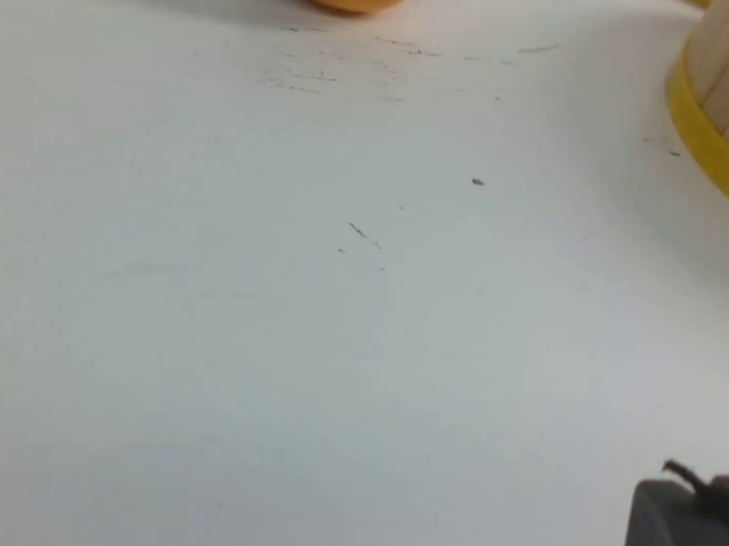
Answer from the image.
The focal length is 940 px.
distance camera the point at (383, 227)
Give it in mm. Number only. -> 320
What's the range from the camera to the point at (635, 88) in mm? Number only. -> 439
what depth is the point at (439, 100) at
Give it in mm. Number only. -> 387
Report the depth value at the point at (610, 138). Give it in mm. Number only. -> 402
